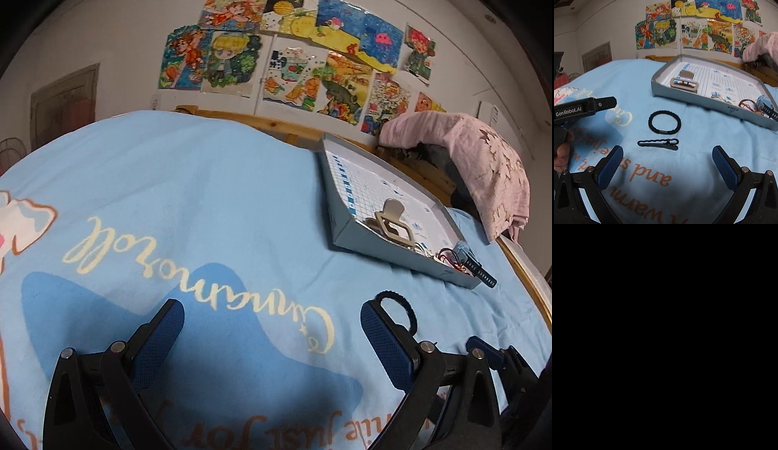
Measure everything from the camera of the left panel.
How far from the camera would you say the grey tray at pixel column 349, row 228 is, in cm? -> around 18.9 centimetres
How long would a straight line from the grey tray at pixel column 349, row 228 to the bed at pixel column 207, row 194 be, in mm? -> around 130 millimetres
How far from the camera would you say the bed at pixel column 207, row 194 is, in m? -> around 0.169 metres
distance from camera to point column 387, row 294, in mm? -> around 185 millimetres
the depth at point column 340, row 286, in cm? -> around 18.2 centimetres
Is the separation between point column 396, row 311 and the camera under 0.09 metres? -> no
